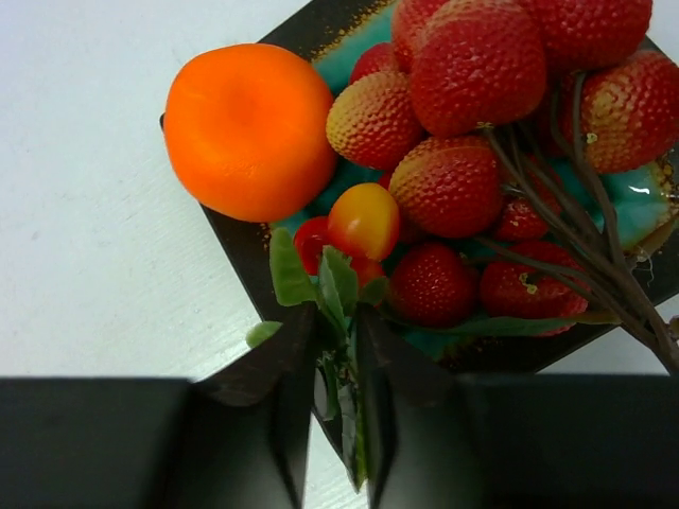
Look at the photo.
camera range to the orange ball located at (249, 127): 157 mm
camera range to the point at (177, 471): 37 mm
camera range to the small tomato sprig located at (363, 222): 140 mm
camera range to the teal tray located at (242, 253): 202 mm
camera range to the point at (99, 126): 253 mm
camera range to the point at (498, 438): 35 mm
